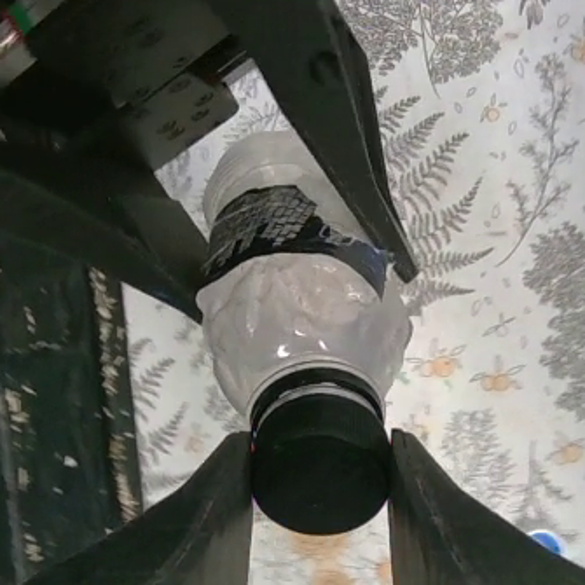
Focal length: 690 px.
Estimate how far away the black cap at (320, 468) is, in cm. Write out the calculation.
Actual span ≈ 2.8 cm
Opposite edges: (318, 534), (323, 396)
Span in the image = √((323 - 318)² + (534 - 396)²) = 138 px
Distance = focal length · actual span / span in the image = 690 · 2.8 / 138 = 14.0 cm
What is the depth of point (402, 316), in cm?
18.6
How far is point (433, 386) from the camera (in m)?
0.423
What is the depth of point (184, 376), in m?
0.435
